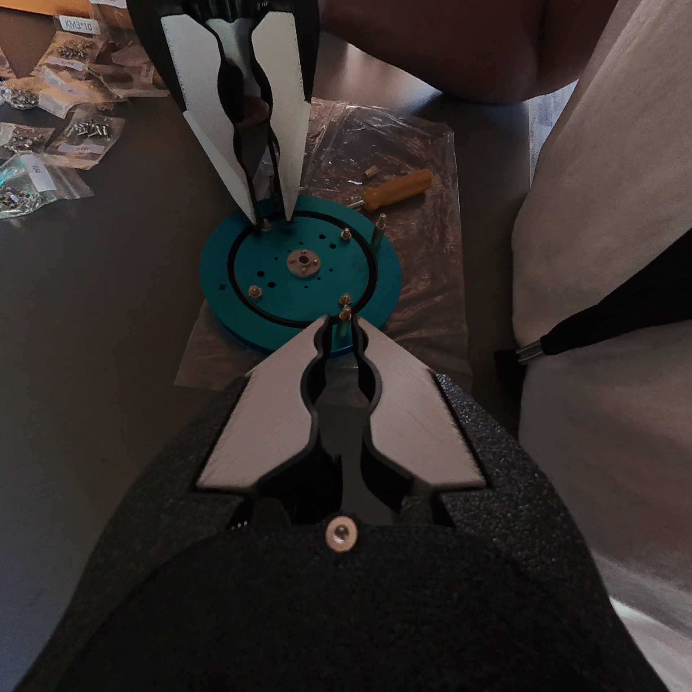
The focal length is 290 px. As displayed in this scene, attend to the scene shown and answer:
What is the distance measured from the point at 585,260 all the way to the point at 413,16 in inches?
11.12

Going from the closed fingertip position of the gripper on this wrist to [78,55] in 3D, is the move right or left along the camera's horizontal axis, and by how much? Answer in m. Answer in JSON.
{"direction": "left", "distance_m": 0.242}

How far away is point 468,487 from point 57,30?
0.49m

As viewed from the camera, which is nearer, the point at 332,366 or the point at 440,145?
the point at 332,366

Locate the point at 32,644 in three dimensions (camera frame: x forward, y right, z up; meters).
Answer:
(0.113, -0.122, -0.116)

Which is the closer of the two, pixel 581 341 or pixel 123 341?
pixel 581 341

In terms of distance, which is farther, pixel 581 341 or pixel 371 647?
pixel 581 341

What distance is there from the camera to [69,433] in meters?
0.14

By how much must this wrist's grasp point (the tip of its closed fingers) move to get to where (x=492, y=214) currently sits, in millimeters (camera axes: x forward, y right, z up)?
(111, 133, 105)

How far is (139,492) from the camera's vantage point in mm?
62

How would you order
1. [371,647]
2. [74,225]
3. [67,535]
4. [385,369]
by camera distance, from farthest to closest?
[74,225], [67,535], [385,369], [371,647]

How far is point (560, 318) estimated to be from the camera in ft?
0.55

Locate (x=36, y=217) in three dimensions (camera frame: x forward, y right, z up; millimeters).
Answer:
(191, -203, 84)

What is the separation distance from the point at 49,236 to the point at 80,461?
14.9 cm

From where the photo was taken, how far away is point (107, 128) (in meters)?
0.23

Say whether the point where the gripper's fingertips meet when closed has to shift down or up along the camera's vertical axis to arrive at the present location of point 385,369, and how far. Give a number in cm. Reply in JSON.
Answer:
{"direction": "down", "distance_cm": 2.2}

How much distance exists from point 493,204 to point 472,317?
0.432 feet

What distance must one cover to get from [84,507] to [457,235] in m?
0.29

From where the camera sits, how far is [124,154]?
226mm

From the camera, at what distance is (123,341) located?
16.7cm

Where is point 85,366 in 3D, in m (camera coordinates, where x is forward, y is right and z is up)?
(0.158, -0.142, -0.011)

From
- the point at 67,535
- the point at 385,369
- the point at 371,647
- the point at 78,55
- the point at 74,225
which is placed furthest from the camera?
the point at 78,55

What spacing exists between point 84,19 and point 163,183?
0.729 ft

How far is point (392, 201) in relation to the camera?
0.24 meters

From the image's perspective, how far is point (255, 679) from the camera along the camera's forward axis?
0.04m

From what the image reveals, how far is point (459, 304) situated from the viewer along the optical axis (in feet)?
0.70

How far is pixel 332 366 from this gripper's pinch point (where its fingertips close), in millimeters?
39
